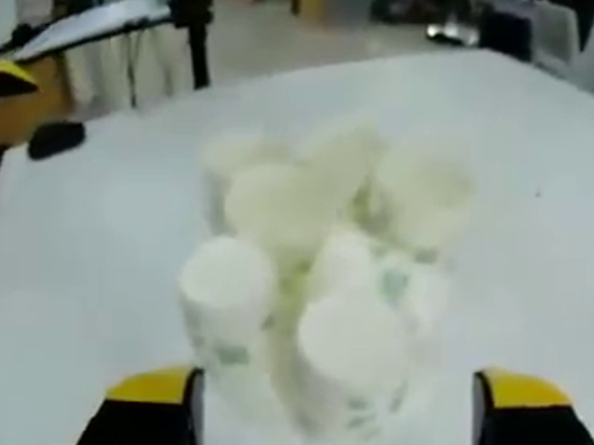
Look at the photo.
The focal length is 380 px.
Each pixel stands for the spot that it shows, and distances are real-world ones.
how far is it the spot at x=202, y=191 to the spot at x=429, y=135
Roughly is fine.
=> Just about 31cm.
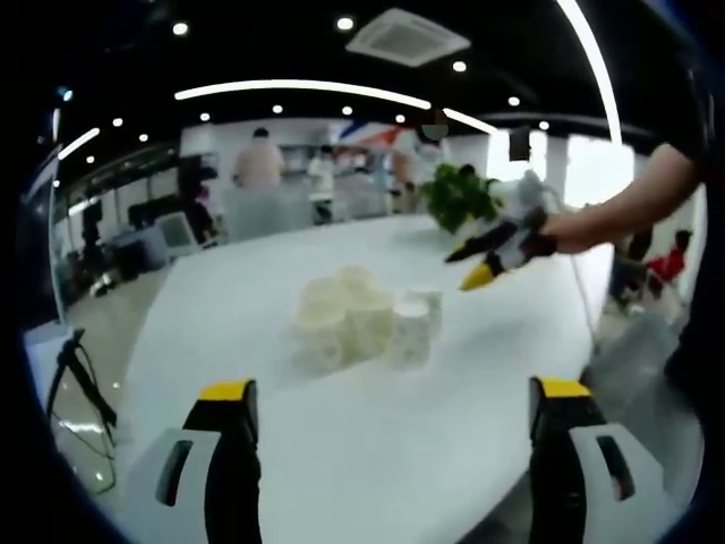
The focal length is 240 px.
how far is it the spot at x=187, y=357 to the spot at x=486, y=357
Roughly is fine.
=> Just about 51cm.
